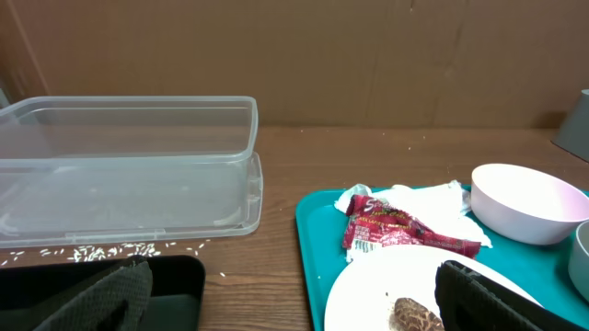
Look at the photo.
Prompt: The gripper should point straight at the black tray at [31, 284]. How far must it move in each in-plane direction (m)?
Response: Go 0.222 m to the left and 0.127 m down.

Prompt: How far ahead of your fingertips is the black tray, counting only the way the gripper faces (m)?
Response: Something like 0.109 m.

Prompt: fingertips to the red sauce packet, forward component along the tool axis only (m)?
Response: Still 0.186 m.

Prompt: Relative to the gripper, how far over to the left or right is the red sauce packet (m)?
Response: It's 0.093 m to the right.

